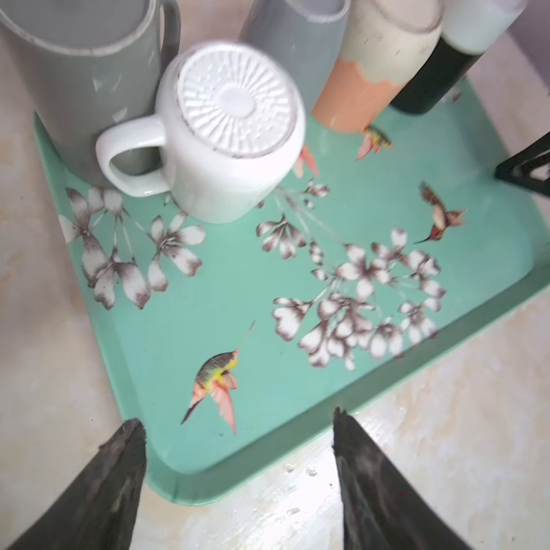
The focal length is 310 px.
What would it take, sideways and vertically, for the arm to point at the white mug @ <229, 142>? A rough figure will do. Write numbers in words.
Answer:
Left zero centimetres / up seven centimetres
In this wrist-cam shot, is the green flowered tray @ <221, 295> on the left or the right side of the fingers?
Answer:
Left
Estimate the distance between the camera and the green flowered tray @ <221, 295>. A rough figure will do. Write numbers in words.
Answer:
Twenty-four centimetres
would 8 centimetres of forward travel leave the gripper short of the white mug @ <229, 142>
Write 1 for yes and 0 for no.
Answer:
1
